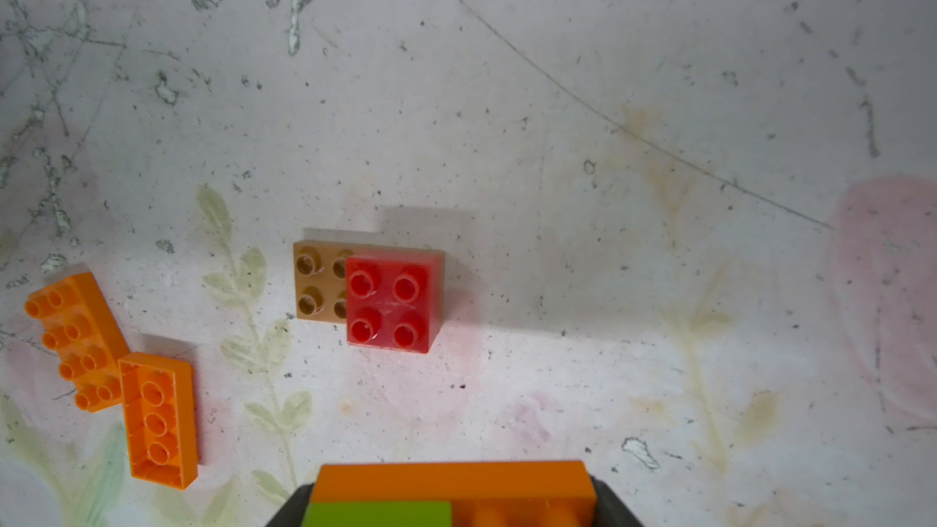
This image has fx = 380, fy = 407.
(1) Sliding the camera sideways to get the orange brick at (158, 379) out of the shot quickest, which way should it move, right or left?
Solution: right
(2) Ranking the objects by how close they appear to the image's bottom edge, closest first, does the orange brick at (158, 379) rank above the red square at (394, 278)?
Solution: yes
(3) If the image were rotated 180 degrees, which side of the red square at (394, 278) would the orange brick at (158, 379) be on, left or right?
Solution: right
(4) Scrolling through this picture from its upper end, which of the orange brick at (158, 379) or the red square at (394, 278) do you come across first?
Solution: the red square
